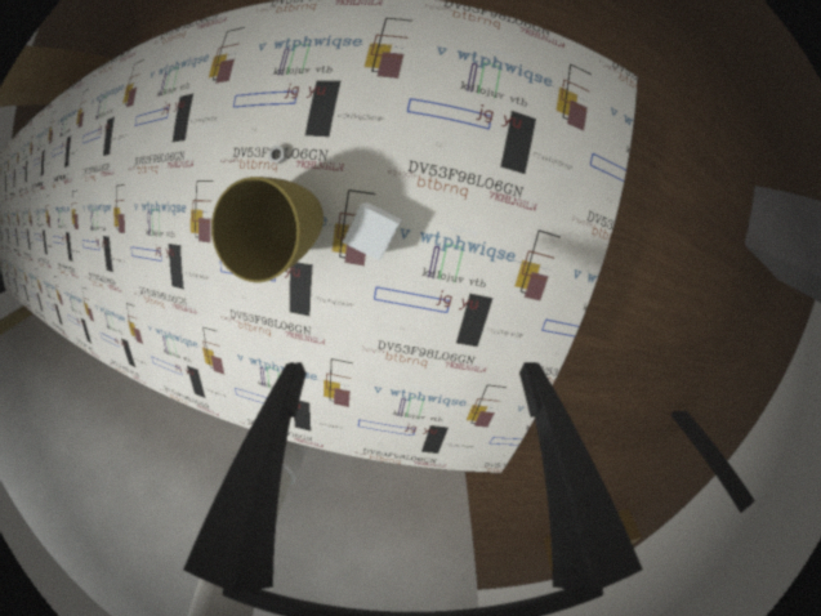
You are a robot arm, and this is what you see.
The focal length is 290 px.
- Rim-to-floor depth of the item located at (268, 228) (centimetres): 7.6 centimeters
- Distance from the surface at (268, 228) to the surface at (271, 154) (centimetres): 7.4 centimeters
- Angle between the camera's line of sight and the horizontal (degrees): 67°
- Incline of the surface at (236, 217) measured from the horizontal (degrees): 86°
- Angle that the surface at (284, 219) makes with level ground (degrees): 0°
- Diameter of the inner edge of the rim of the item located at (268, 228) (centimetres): 7.6 centimeters
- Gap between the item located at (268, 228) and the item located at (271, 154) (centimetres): 2.3 centimeters
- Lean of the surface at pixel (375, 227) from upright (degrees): 90°
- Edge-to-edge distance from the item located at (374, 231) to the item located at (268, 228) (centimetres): 2.3 centimeters
